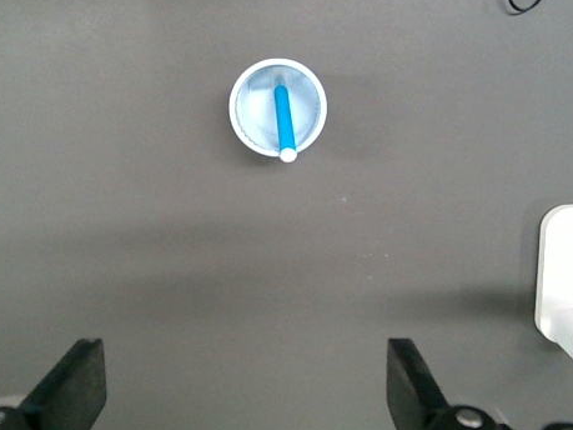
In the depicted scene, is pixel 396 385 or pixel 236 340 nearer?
pixel 396 385

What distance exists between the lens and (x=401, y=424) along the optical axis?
13.4 centimetres

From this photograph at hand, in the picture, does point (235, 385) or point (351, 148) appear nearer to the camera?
point (351, 148)

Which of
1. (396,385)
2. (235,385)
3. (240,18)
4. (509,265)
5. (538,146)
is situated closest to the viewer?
(396,385)

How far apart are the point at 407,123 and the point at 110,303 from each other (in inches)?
16.71

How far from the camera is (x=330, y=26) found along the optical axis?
0.514m

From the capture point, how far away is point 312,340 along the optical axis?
0.622 meters

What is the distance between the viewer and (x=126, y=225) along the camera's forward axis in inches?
22.92

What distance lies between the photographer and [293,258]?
59.1cm

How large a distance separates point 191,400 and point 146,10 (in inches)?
19.30

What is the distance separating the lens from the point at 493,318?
0.608 m

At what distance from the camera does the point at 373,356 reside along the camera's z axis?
0.627m

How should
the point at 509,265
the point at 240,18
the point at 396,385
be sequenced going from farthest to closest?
the point at 509,265
the point at 240,18
the point at 396,385

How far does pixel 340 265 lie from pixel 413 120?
19.1 centimetres

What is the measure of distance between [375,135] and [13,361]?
55.3cm

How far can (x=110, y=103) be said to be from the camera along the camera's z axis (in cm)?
54.1

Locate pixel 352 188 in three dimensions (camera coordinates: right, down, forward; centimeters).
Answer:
(7.6, -3.2, 56.4)

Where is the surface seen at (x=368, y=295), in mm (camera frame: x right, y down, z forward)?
(100, 98, 603)

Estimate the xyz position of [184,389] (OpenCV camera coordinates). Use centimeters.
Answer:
(-13.5, 22.9, 64.5)

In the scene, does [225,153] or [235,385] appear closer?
[225,153]

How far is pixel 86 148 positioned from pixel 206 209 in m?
0.158

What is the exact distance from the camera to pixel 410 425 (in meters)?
0.128

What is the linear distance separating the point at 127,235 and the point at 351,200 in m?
0.273
